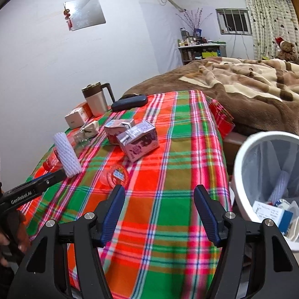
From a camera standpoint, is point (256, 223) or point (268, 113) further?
point (268, 113)

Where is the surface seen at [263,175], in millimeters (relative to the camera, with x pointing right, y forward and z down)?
(258, 241, 59)

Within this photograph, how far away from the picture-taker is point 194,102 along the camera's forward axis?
0.403 meters

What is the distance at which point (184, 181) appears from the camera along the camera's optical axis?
21.0 centimetres

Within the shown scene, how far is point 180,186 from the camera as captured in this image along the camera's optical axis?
0.205 meters

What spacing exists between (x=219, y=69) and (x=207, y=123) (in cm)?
82.7

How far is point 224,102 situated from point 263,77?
50.2cm

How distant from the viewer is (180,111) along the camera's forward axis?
1.281 ft

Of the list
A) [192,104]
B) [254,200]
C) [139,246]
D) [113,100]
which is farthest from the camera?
[113,100]

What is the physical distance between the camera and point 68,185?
27.9 centimetres

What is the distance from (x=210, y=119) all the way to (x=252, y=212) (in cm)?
24.3

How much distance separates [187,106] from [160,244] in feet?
1.206

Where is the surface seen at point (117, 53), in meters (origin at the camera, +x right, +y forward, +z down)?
(-0.345, 1.195, -0.988)

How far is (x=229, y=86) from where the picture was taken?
0.565 meters

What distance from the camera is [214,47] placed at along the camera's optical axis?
1641 millimetres

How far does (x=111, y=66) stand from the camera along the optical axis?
119.8 cm

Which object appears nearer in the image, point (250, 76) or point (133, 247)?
point (133, 247)
